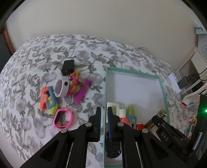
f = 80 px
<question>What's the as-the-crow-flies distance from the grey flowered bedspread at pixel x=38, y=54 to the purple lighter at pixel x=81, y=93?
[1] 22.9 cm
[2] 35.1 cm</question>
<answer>2</answer>
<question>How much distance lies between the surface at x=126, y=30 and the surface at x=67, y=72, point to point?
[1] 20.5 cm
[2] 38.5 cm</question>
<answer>2</answer>
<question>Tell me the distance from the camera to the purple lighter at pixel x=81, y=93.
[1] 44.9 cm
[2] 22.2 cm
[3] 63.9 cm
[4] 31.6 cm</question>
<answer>2</answer>
